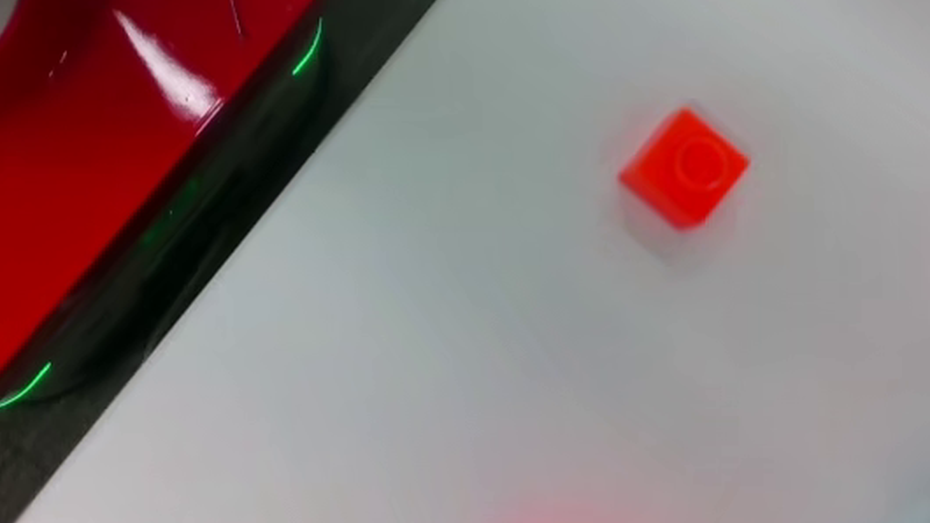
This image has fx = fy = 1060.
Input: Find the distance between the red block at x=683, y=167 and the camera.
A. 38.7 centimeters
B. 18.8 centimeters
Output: B
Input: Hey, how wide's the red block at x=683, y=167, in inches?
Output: 0.6 inches
